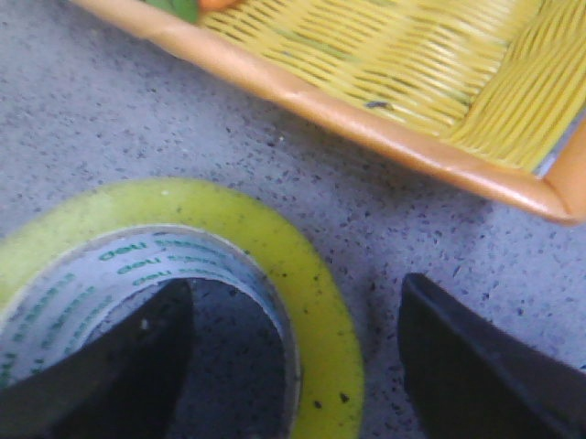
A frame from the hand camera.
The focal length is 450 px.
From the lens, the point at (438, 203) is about 0.183 meters away.
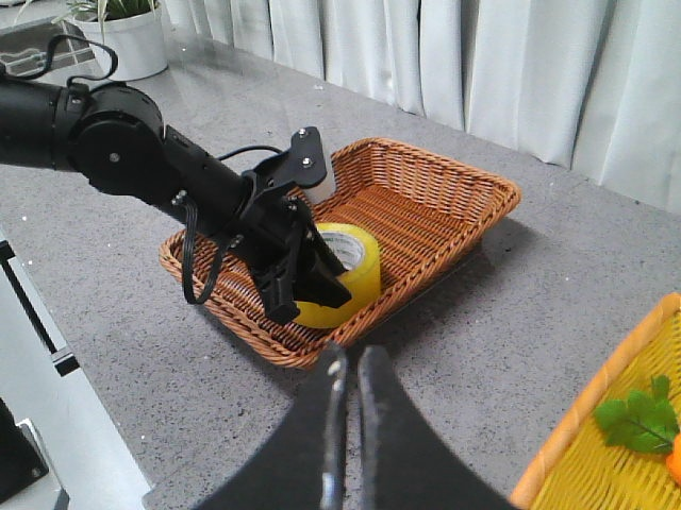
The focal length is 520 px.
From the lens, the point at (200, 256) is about 0.563 meters away.
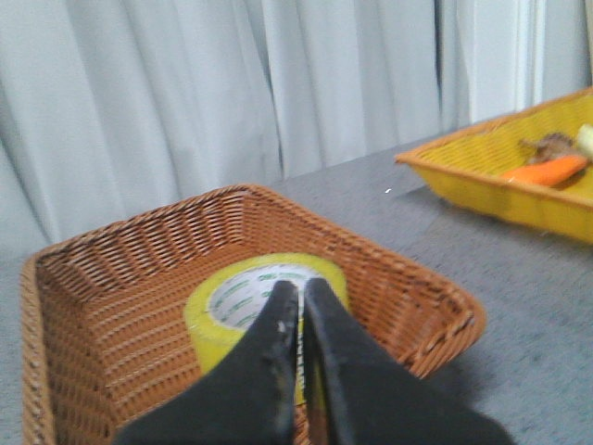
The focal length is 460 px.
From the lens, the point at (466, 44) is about 0.839 meters away.
